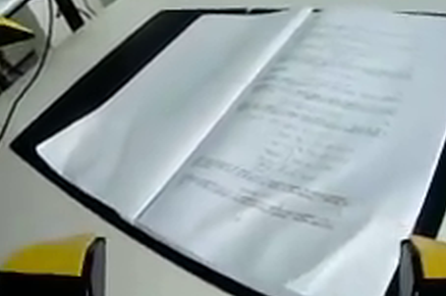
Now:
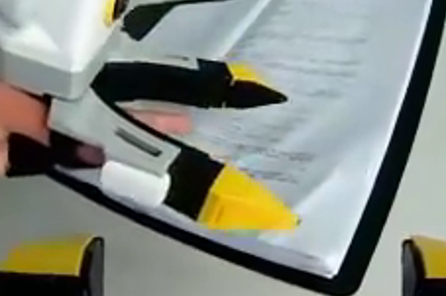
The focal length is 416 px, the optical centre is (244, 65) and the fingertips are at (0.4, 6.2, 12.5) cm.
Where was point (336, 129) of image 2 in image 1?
[374, 171]
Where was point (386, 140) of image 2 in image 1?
[425, 186]
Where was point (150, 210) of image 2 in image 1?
[166, 239]
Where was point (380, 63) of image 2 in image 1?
[421, 102]
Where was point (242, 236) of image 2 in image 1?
[268, 281]
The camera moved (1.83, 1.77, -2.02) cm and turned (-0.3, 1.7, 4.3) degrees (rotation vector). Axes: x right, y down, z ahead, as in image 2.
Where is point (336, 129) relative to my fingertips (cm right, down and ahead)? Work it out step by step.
In image 1: (374, 171)
Lens distortion: too large to triangulate
Estimated depth ≈ 27.8 cm
Right of the camera ≈ 6.3 cm
Down from the camera ≈ 4.4 cm
Offset = (right, down, depth) - fingertips = (6.3, 4.4, 27.8) - (0.4, 6.2, 12.5) = (5.9, -1.8, 15.3) cm
Would closing now pinch that exact spot? no
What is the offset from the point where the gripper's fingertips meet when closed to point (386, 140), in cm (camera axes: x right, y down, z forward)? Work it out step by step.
In image 1: (425, 186)
Lens distortion: too large to triangulate
Estimated depth ≈ 25.4 cm
Right of the camera ≈ 9.1 cm
Down from the camera ≈ 4.8 cm
Offset = (right, down, depth) - fingertips = (9.1, 4.8, 25.4) - (0.4, 6.2, 12.5) = (8.7, -1.4, 12.9) cm
Would closing now pinch that exact spot? no
